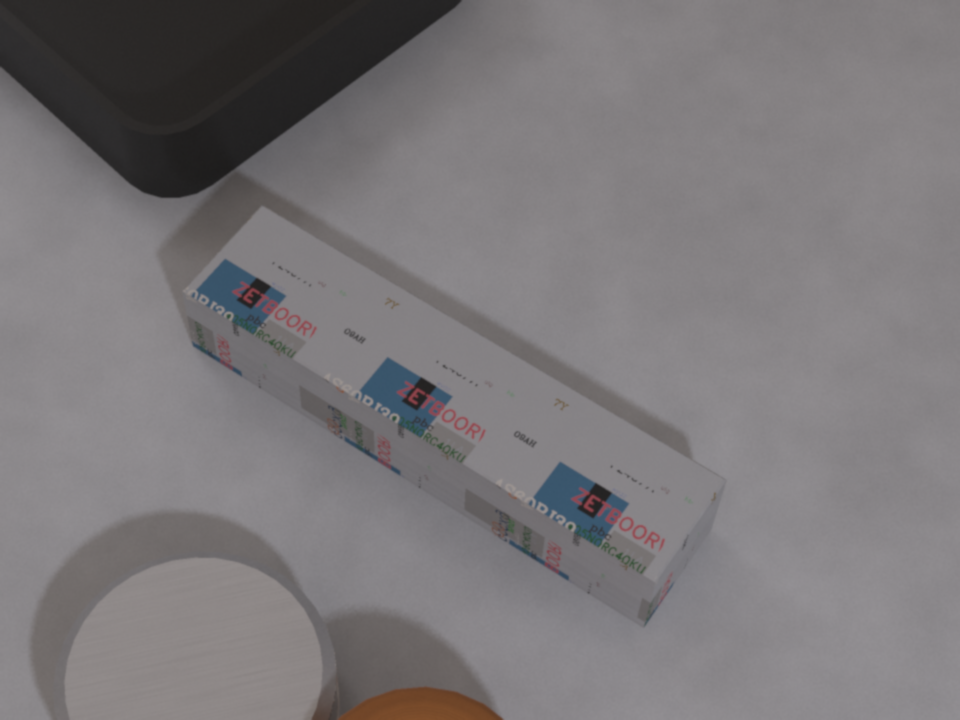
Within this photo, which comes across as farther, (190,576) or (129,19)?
(129,19)

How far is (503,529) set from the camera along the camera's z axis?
24.36 inches

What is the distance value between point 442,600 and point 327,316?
0.335 feet

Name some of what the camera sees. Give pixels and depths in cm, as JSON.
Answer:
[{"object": "box", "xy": [454, 413], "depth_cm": 60.8}]

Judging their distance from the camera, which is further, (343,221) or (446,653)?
(343,221)

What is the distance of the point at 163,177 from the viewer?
0.68 m

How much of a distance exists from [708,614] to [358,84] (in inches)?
9.93

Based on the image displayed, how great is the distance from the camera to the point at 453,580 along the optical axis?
618 millimetres

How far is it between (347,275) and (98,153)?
0.424ft

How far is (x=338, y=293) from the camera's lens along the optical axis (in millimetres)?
631

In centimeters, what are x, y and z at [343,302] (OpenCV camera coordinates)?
(-4.6, -1.9, 62.9)

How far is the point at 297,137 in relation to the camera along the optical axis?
71.2 centimetres

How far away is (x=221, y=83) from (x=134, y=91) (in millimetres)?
33

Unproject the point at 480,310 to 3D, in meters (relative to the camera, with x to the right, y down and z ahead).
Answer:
(0.000, -0.018, 0.674)

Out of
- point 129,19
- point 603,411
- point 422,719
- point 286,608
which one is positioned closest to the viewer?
point 422,719

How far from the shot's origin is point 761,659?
23.90 inches

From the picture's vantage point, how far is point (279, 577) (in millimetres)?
581

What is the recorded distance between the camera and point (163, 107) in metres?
0.71
